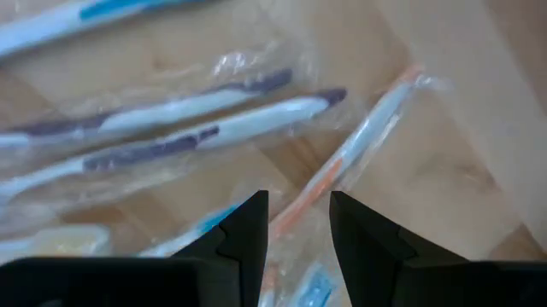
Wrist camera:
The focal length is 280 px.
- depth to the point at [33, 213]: 12.3 centimetres
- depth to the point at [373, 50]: 13.4 centimetres
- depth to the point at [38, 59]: 11.2 centimetres
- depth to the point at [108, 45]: 11.5 centimetres
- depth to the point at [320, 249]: 15.2 centimetres
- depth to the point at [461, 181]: 15.8 centimetres
